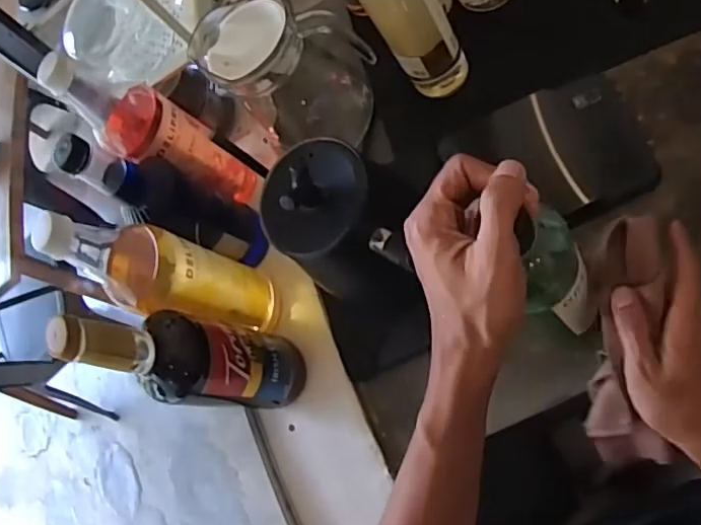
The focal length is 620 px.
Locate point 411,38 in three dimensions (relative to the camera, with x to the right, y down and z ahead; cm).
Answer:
(5.1, -21.0, 56.5)

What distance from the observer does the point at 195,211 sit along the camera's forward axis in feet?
1.922

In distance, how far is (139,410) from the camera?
5.995 feet

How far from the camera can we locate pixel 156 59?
2.031 ft

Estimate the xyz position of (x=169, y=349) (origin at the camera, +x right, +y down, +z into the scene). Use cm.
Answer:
(-14.7, 6.9, 47.6)

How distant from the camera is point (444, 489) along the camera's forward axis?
0.342m

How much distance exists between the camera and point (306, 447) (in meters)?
0.617

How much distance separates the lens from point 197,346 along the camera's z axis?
49.3 cm

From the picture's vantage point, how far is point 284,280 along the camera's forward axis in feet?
2.197

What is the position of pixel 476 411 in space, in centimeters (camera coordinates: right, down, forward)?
(6.7, 8.4, 33.9)

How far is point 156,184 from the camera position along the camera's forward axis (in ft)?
1.810

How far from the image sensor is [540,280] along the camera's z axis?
1.146ft
